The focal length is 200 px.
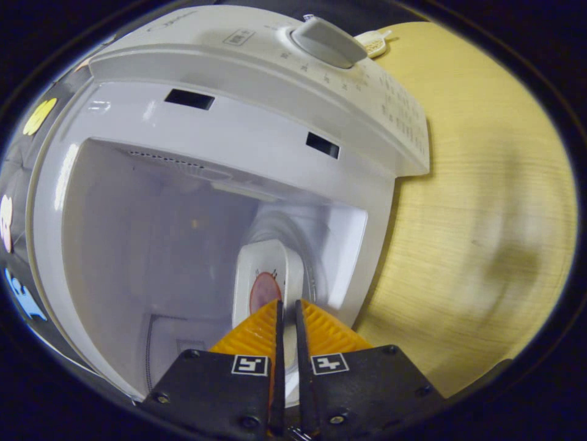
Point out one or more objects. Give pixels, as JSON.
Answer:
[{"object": "plate", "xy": [268, 269]}, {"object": "turntable", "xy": [284, 223]}]

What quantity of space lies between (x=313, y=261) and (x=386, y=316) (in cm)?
9.1

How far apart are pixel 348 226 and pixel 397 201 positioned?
0.063 m

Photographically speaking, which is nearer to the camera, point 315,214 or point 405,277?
point 405,277

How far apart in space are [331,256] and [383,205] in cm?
6.3

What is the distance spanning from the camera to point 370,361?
0.177 feet

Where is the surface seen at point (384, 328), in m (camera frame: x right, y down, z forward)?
(0.084, 0.109, 0.138)

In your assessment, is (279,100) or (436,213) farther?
(436,213)

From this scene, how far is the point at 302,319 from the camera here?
107mm

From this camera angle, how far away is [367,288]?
152 millimetres

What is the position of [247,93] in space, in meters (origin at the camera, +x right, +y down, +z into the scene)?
(-0.020, -0.069, 0.073)

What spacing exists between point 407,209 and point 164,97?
19.5 centimetres

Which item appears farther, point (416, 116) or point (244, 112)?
point (416, 116)

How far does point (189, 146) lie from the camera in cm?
7.4

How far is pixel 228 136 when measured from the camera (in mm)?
81

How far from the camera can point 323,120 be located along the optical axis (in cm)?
9.2

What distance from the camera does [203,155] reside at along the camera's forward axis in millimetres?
78

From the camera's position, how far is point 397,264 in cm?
15.0
